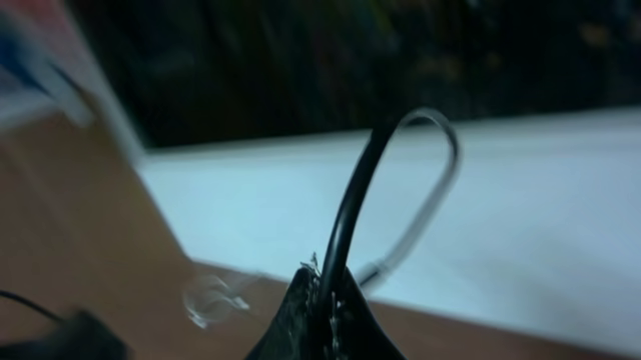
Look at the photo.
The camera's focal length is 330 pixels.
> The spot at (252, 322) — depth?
74.3 cm
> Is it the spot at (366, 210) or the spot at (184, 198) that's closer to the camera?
the spot at (366, 210)
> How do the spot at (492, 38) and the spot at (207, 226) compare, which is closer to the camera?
the spot at (492, 38)
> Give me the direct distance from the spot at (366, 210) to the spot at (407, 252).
11.3 cm
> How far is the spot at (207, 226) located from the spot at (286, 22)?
56.8 cm
